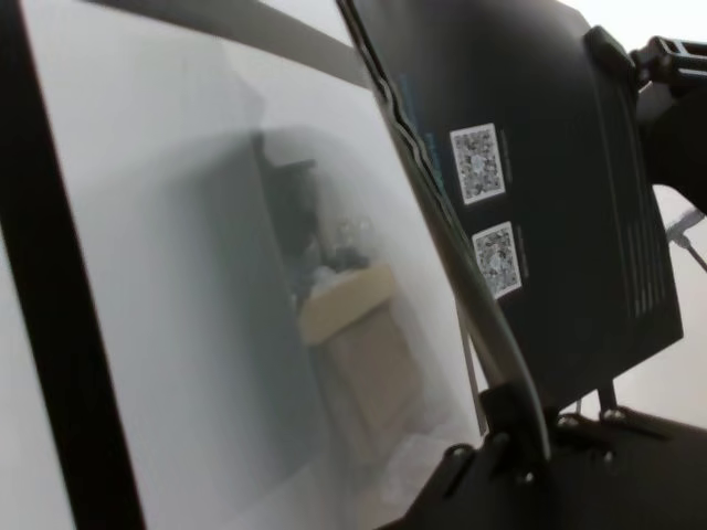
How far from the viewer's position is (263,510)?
0.560ft

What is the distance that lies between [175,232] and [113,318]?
29 millimetres

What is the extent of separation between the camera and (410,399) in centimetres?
29.0

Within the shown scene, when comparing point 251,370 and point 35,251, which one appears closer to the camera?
point 35,251

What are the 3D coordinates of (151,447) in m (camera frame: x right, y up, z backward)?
(-0.043, -0.035, -0.136)

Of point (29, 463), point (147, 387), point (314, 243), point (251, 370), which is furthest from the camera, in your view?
point (314, 243)

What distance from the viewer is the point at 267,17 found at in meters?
0.208

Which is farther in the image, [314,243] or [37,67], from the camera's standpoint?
[314,243]

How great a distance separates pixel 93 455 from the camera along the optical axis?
121 millimetres

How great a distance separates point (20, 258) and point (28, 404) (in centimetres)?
2.4

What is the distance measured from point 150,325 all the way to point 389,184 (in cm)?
17.6

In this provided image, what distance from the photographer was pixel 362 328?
0.249m

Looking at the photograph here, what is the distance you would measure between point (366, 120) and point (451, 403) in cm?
15.6

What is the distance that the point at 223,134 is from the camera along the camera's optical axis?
6.97 inches

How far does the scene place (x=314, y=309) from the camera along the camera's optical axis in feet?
0.698

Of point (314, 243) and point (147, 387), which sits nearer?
point (147, 387)

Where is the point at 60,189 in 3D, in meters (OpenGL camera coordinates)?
(-0.055, 0.016, -0.123)

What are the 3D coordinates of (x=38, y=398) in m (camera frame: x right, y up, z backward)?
(-0.054, -0.020, -0.113)

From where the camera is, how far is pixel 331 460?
211mm

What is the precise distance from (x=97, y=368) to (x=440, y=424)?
22.3 cm

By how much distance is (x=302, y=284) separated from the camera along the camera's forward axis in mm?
208

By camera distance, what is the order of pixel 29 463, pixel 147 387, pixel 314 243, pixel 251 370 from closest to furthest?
pixel 29 463, pixel 147 387, pixel 251 370, pixel 314 243
